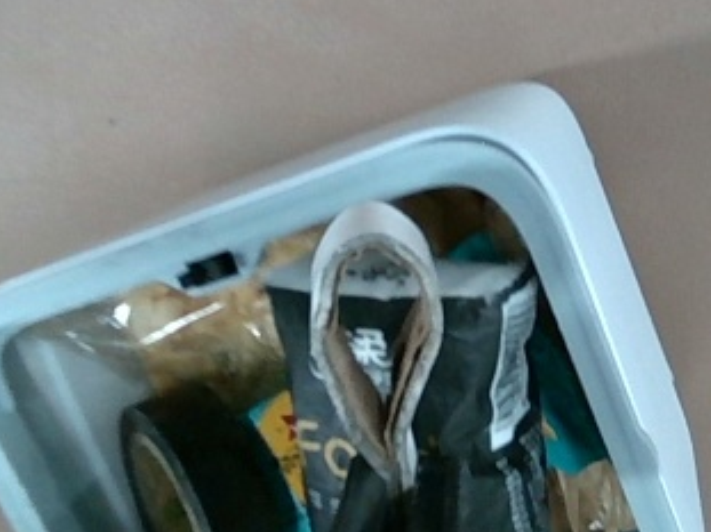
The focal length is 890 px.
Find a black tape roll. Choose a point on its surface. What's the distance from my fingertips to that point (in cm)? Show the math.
Where the fingertips would meet: at (404, 503), depth: about 16.4 cm
Black tape roll: at (216, 503), depth: about 20.9 cm
Ahead = object depth - fingertip depth = 20.9 - 16.4 = 4.5 cm
Right of the fingertips: about -4.8 cm
Down from the fingertips: about 1.7 cm
Total distance = sqrt(ahead^2 + right^2 + down^2) = sqrt(4.5^2 + (-4.8)^2 + 1.7^2) = 6.8 cm
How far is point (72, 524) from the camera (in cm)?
20.8
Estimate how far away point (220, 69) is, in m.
0.29
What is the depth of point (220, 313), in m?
0.22
